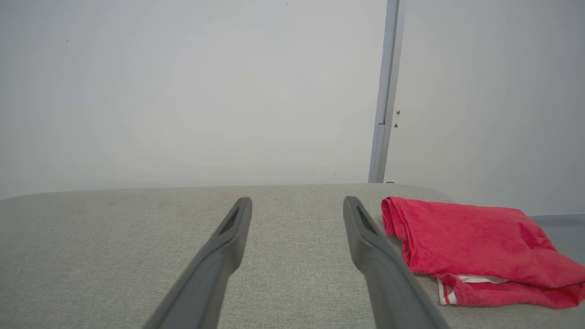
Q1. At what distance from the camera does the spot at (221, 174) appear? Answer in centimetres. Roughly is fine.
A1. 67

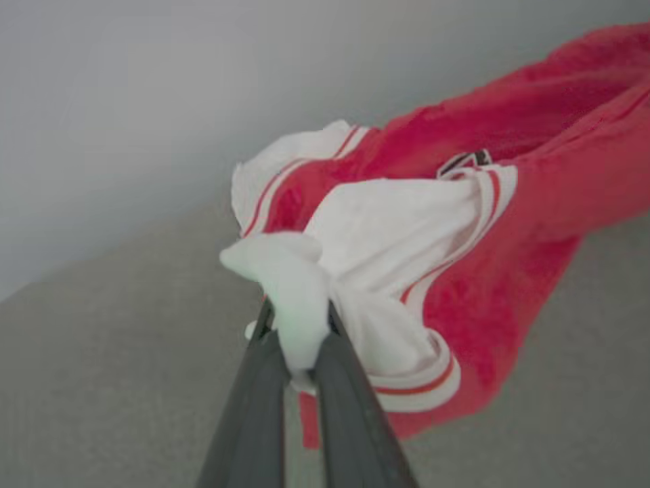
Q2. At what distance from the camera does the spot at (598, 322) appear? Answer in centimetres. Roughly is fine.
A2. 23

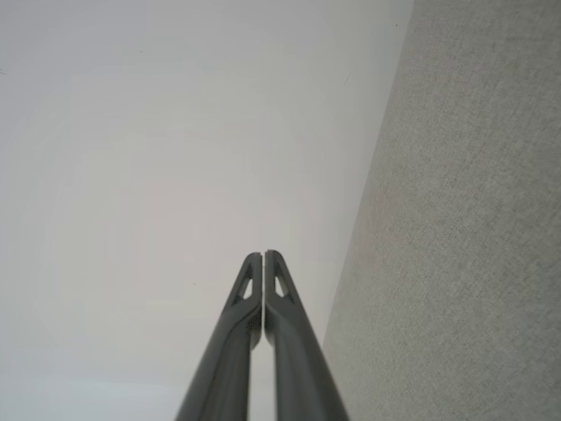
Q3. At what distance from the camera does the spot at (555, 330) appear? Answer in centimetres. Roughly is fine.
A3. 14

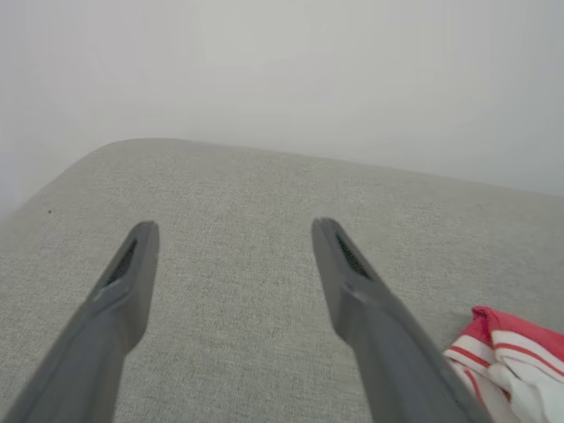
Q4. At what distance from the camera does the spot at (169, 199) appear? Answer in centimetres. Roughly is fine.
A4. 36

